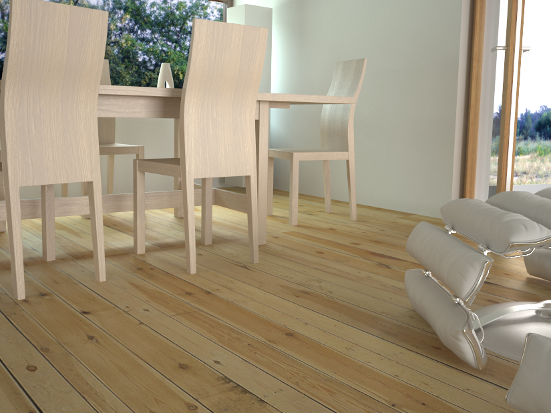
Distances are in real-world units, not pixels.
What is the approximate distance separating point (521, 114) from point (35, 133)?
20.7 m

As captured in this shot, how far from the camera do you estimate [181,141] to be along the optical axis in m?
2.39

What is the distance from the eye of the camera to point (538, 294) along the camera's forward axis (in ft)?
7.35

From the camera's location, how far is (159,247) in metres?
2.90

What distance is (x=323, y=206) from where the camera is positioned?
433 cm

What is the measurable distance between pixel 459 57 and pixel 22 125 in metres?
2.71

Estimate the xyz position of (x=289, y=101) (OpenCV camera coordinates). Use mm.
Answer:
(68, -509, 2839)

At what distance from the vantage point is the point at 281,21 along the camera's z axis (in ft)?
16.6

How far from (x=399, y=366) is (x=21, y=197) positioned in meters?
3.51

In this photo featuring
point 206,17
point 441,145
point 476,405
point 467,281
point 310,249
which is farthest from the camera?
point 206,17

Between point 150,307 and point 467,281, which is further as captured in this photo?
point 150,307

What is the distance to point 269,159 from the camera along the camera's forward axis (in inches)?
150

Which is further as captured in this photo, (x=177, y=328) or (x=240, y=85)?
(x=240, y=85)

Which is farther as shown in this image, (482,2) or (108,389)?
(482,2)

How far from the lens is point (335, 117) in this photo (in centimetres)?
377

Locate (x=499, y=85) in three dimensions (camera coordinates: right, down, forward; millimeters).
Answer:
(1172, -637, 3075)

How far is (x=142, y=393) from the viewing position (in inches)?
54.8

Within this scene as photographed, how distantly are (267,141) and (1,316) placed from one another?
1.49 metres

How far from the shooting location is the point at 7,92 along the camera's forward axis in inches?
77.6

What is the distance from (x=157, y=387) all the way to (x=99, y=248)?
980 millimetres

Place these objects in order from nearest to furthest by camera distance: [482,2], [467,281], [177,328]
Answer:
[467,281] < [177,328] < [482,2]

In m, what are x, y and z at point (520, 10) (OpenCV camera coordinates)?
(1.19, -0.95, 2.83)

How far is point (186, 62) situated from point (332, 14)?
155 centimetres
